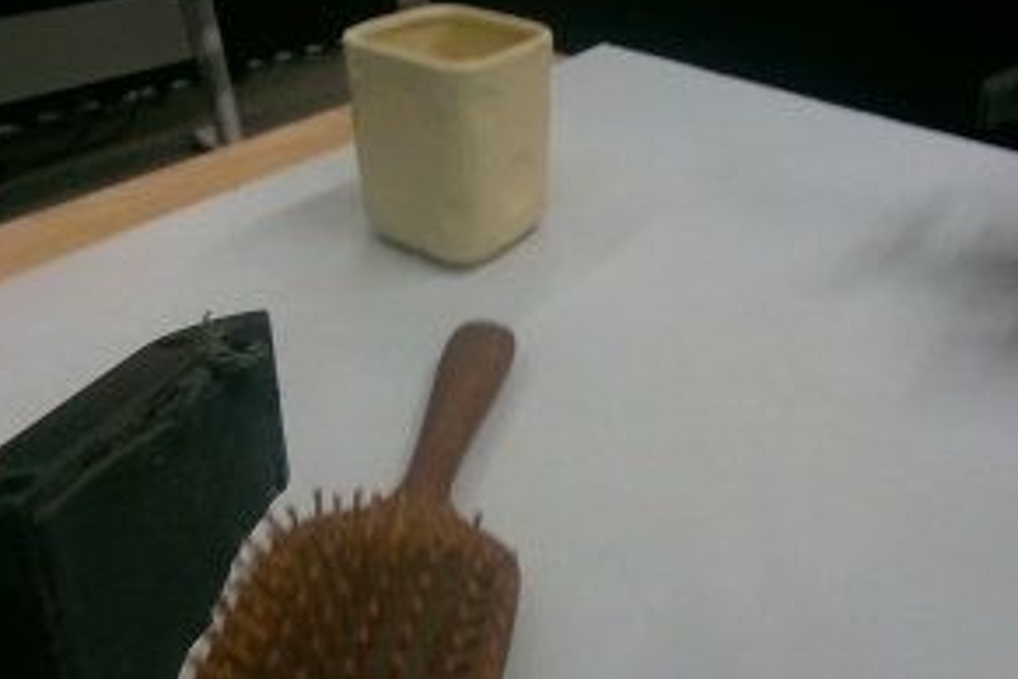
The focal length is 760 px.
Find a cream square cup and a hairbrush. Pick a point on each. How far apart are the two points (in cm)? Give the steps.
Cream square cup: pixel (428, 187), depth ≈ 37.5 cm
Hairbrush: pixel (358, 631), depth ≈ 20.0 cm
Offset across the image ≈ 14.8 cm
Depth offset = 37.5 − 20.0 = 17.5 cm
Total distance = √(offset across the image² + depth offset²) = √(14.8² + 17.5²) = 22.9 cm
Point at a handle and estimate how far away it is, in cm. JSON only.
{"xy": [474, 369], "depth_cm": 31.1}
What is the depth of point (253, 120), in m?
2.084
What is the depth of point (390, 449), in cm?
29.7
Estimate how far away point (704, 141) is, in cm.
55.4
